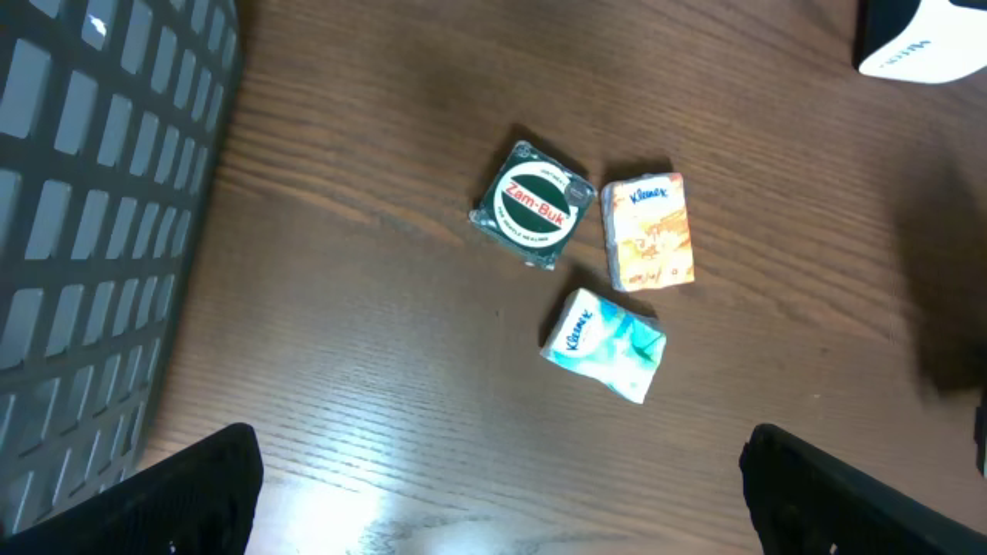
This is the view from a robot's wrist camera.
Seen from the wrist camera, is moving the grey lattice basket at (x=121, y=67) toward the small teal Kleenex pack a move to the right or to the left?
right
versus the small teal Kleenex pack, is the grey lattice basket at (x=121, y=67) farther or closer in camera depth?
closer
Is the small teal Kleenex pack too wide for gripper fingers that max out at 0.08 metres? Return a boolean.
false
